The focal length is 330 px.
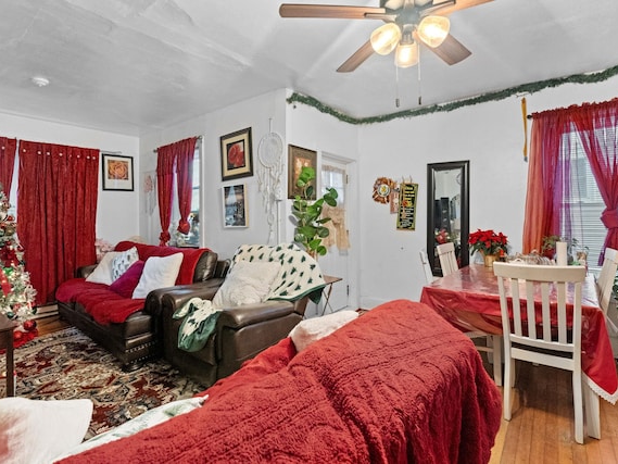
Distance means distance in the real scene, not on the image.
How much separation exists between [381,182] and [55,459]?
13.3ft

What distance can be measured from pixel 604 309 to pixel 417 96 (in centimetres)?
255

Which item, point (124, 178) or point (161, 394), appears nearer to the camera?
point (161, 394)

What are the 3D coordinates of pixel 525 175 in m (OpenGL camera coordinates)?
(2.15, 0.56, -3.35)

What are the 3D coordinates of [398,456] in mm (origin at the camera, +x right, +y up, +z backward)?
(185, -468, -696)

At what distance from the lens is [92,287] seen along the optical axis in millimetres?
3568

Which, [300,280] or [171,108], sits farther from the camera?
[171,108]

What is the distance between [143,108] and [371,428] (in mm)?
4234

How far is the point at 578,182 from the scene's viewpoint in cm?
308

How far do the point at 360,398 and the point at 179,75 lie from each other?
3187 mm

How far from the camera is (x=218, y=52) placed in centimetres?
262

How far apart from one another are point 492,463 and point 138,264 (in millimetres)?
3385

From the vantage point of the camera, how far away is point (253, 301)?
2.60m

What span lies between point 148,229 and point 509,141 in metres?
4.82

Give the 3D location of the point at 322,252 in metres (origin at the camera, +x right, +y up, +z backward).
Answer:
(0.13, -0.21, -3.39)

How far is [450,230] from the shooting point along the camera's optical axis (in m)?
3.78

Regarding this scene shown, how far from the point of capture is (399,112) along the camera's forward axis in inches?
160

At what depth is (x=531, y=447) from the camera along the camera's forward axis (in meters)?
1.81

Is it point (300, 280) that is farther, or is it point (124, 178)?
point (124, 178)

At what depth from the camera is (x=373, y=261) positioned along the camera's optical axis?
14.4 ft

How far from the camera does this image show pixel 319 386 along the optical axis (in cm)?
71

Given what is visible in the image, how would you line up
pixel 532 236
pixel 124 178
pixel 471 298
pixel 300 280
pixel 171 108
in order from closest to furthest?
pixel 471 298 → pixel 300 280 → pixel 532 236 → pixel 171 108 → pixel 124 178

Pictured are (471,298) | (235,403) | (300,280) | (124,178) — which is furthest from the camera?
(124,178)
